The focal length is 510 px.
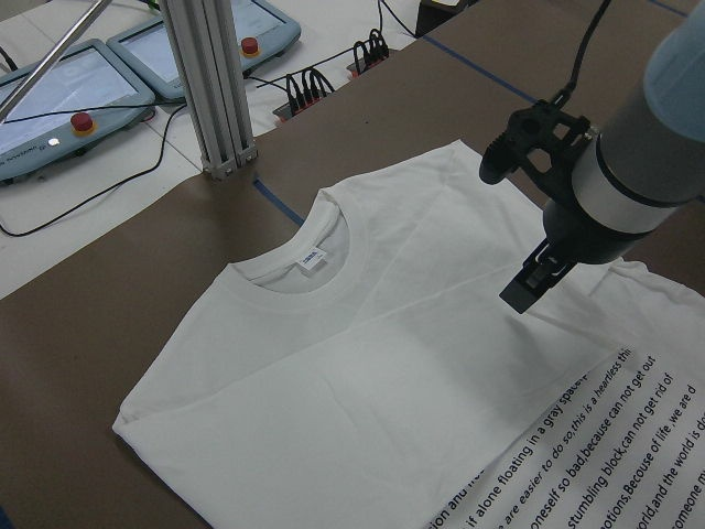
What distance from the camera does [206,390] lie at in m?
0.497

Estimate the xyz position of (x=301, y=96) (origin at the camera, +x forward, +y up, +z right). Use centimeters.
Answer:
(82.7, 27.6, -8.4)

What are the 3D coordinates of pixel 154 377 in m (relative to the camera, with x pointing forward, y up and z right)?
(0.503, -0.108, -0.195)

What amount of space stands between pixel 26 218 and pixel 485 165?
0.658 meters

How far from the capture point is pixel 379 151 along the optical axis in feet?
2.253

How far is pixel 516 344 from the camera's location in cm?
53.2

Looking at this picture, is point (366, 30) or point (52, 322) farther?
point (366, 30)

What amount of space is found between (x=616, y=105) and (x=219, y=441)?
2.318 feet

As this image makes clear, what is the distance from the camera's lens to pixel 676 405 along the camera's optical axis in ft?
1.650

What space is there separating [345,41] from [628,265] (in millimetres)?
677

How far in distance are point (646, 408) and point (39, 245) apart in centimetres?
77.3

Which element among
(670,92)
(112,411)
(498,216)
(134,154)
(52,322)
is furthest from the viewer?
(134,154)

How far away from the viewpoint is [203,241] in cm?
59.6

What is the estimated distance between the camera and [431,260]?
0.589m

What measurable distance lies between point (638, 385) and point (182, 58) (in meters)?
0.565

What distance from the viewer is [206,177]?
64.8 cm

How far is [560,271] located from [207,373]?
34.2 cm

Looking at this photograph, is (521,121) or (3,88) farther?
(3,88)

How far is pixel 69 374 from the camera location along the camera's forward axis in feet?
1.651

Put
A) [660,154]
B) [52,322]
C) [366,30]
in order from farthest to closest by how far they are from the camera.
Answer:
[366,30], [52,322], [660,154]

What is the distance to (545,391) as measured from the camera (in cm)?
50.4

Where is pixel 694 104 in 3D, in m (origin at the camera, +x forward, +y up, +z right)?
(0.262, 0.084, 0.176)

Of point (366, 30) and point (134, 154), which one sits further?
point (366, 30)
